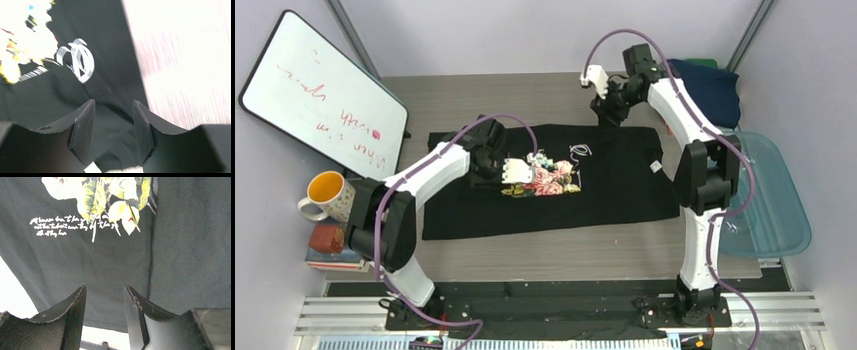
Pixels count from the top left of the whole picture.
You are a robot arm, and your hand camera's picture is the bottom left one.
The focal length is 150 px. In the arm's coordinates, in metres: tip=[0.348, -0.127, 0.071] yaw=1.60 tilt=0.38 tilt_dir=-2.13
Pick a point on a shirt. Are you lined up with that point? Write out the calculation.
Shirt: pixel (185, 252)
Spot straight below the gripper: (120, 256)
Gap right in the picture: about 0.073 m
Gap up in the picture: about 0.020 m
Picture right, in the arm's axes = (cos(yaw), sin(yaw)) = (cos(1.60), sin(1.60)) = (-0.029, 1.000)
Picture up, in the arm's axes = (-sin(yaw), cos(yaw)) = (-1.000, -0.029)
Move = gap right * picture right + gap up * picture up = 0.073 * (-0.029, 1.000) + 0.020 * (-1.000, -0.029) = (-0.022, 0.072) m
New position = tip + move = (0.348, -0.127) + (-0.022, 0.072) = (0.326, -0.055) m
Length of the move = sqrt((-0.022)^2 + 0.072^2) = 0.075 m
Lined up (within 0.02 m)? 0.075 >= 0.02, so no
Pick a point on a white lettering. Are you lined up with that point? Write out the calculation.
White lettering: pixel (72, 227)
Spot straight below the gripper: (120, 256)
Gap right in the picture: about -0.063 m
Gap up in the picture: about 0.032 m
Picture right, in the arm's axes = (cos(yaw), sin(yaw)) = (cos(1.60), sin(1.60)) = (-0.029, 1.000)
Picture up, in the arm's axes = (-sin(yaw), cos(yaw)) = (-1.000, -0.029)
Move = gap right * picture right + gap up * picture up = -0.063 * (-0.029, 1.000) + 0.032 * (-1.000, -0.029) = (-0.030, -0.064) m
New position = tip + move = (0.348, -0.127) + (-0.030, -0.064) = (0.318, -0.191) m
Length of the move = sqrt((-0.030)^2 + (-0.064)^2) = 0.071 m
Lined up (within 0.02 m)? 0.071 >= 0.02, so no
